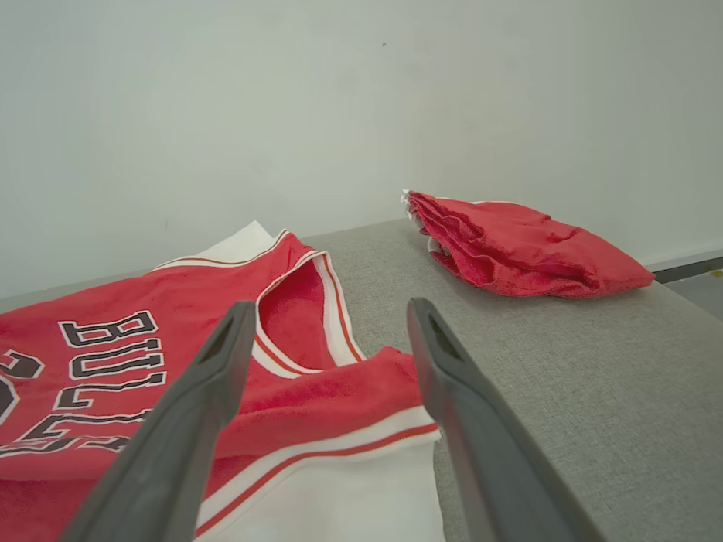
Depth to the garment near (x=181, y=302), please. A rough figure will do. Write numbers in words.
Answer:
three hundred one millimetres
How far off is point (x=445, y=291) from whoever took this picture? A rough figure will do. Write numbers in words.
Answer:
three hundred eighteen millimetres
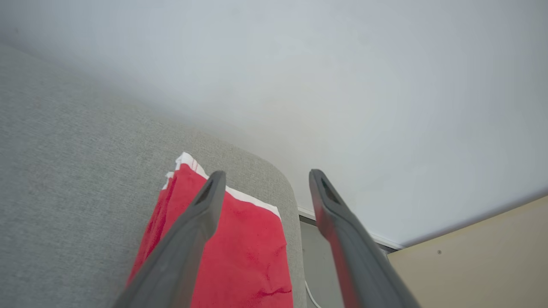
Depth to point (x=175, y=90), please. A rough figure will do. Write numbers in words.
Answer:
four hundred thirteen millimetres
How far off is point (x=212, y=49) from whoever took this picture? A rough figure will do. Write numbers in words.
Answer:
three hundred fifty-six millimetres
